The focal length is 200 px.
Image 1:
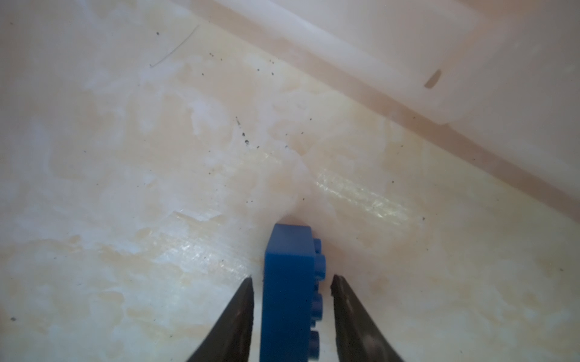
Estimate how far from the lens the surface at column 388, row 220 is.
4.1 in
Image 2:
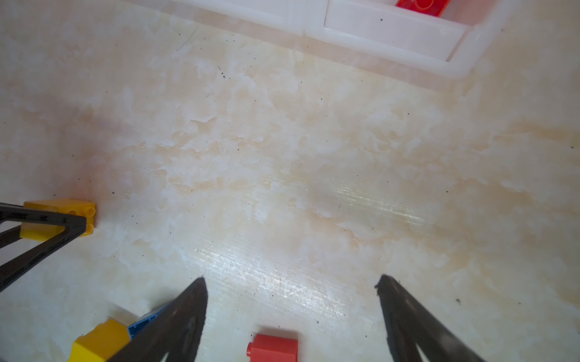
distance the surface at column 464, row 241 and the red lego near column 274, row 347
6.9 in
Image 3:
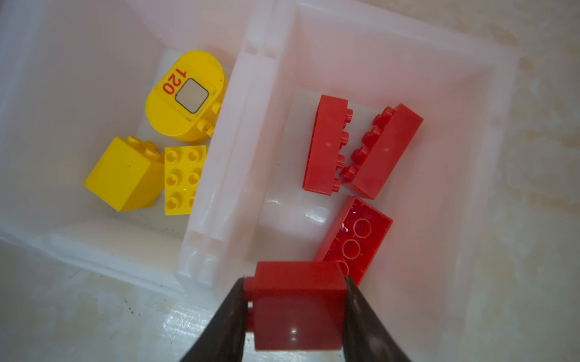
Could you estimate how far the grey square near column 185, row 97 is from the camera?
5.6 in
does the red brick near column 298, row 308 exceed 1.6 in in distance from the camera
yes
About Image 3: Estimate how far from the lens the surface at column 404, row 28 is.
3.9 in
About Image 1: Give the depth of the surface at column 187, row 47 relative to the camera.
4.0 in
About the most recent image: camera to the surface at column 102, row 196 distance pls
5.4 in
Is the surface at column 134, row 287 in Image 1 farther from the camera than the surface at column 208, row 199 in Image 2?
no
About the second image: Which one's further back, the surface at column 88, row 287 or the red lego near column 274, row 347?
the surface at column 88, row 287
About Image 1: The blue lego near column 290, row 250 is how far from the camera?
3.1 in
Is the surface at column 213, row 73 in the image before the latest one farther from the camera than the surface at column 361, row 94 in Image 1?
yes
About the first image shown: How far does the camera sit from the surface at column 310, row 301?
3.0 in
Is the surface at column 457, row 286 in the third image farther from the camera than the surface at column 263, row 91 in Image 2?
no
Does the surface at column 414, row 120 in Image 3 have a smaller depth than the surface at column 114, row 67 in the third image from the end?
no
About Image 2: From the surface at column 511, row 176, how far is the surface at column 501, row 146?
0.9 in
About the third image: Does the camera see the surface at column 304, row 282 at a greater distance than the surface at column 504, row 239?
no
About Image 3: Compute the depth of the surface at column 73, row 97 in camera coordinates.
4.8 in
